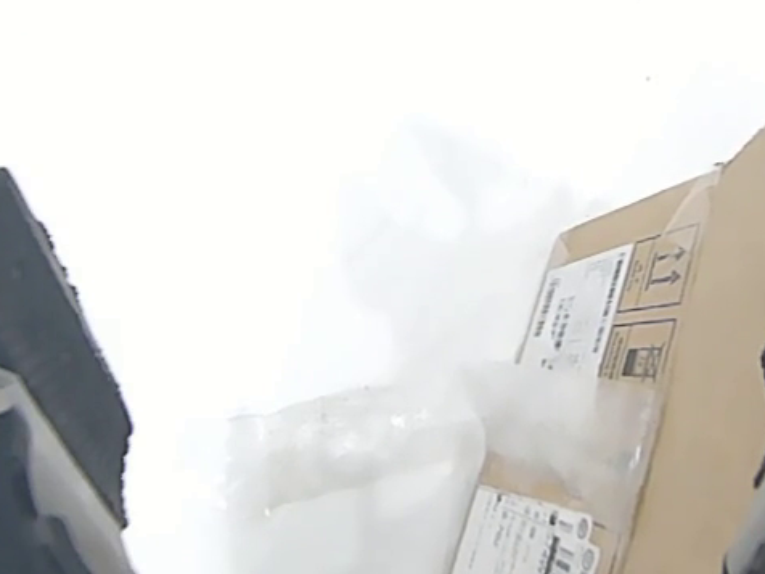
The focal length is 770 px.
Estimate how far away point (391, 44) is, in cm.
44.0
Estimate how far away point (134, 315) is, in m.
0.375
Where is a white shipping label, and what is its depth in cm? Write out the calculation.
Pixel: (579, 298)
Opposite edges: (555, 371), (590, 257)
Size in pixels = sqrt((590 - 555)^2 + (371 - 257)^2) = 119 px
Real size ≈ 5.8 cm
Depth = focal length * real size / size in pixels = 770 * 5.8 / 119 = 37.5 cm
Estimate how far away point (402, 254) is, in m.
0.417
